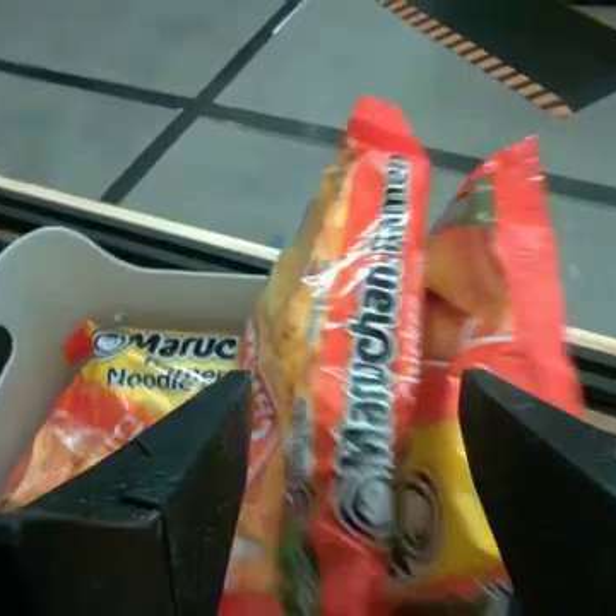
Input: Suppose the photo fades out column by column, beginning on the right. Is the white bin seen at column 55, row 283 gone before the middle of the picture?
Output: No.
Input: Suppose the image is cut in two down the middle and only the left piece is saved. Is the part of the white bin seen at column 55, row 283 in the saved piece?
Output: Yes.
